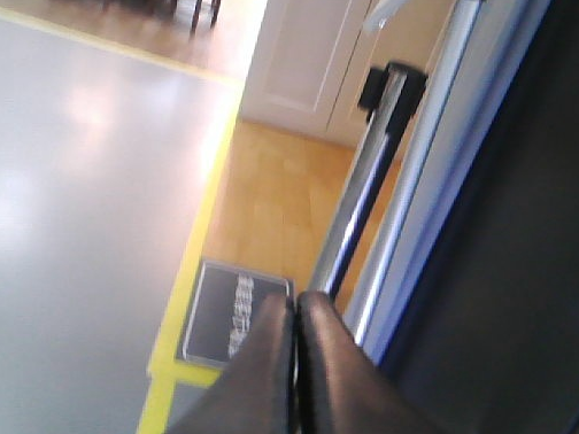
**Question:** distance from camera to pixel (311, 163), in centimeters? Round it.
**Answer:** approximately 264cm

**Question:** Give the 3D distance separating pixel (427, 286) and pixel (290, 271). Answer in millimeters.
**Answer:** approximately 727mm

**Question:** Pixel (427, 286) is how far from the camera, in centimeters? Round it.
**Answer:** approximately 117cm

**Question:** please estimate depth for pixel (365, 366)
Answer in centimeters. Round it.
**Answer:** approximately 9cm

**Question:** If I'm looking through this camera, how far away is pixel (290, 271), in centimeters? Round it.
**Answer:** approximately 184cm

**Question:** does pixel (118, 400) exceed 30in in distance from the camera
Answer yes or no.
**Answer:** yes

